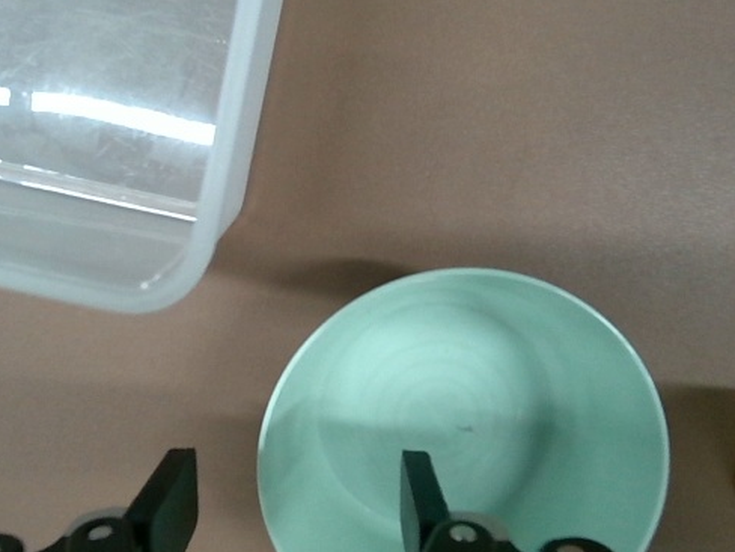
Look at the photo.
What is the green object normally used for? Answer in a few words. Holding food
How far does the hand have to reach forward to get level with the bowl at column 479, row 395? About 0.049 metres.
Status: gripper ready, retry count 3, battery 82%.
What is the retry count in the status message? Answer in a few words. 3 retries
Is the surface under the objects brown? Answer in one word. Yes
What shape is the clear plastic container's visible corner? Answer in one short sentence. The corner is rounded.
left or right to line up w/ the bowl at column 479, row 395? Right for the bowl at column 479, row 395.
